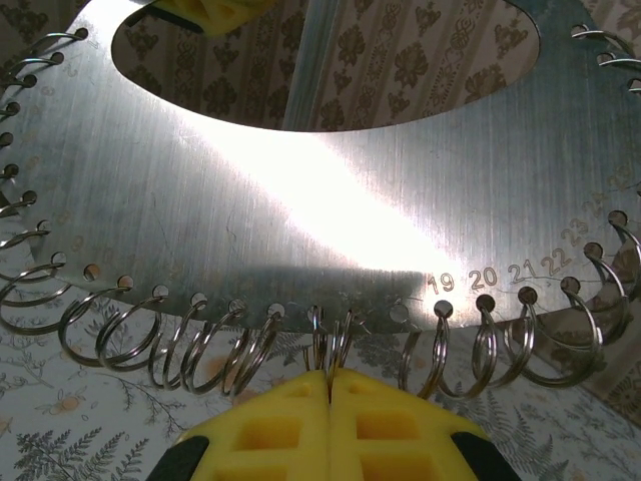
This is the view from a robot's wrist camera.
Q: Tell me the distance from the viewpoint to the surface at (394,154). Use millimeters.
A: Somewhere near 93 millimeters.
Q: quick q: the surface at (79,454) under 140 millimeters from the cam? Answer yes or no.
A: no
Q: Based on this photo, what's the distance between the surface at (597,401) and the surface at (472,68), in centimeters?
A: Estimated: 48.7 centimeters.
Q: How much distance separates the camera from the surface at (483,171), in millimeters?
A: Somewhere near 92 millimeters.
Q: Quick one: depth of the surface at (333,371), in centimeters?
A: Somewhere near 8.5 centimeters.
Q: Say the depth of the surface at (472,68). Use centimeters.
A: It's 58.2 centimeters away.
